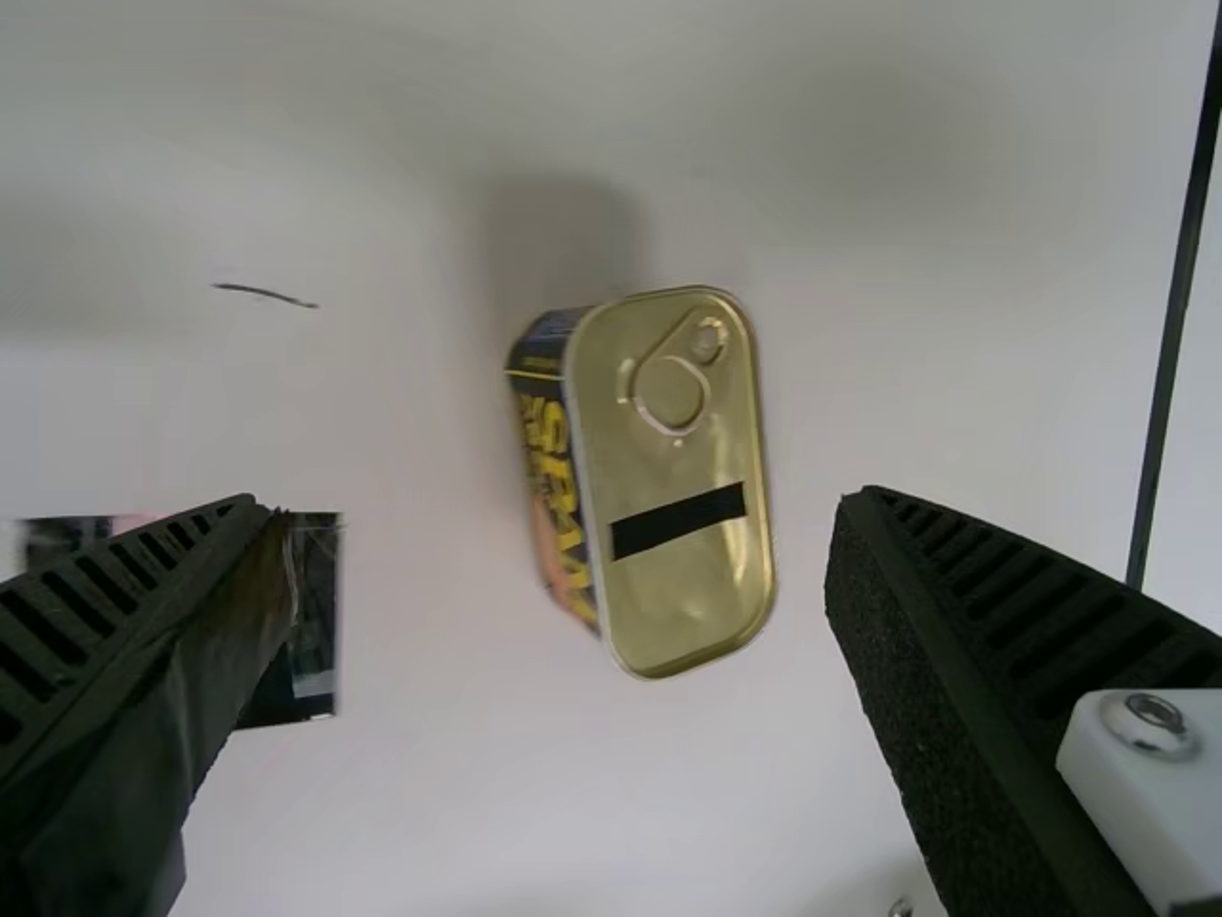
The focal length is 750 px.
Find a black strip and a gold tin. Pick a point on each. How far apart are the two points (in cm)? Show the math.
Black strip: at (655, 526), depth: about 17.4 cm
Gold tin: at (634, 390), depth: about 16.5 cm
Difference across the image: about 3.1 cm
Depth difference = 17.4 - 16.5 = 0.9 cm
Total distance = sqrt(difference across the image^2 + depth difference^2) = sqrt(3.1^2 + 0.9^2) = 3.2 cm
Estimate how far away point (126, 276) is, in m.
0.166
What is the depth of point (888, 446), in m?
0.269
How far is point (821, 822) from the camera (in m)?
0.287
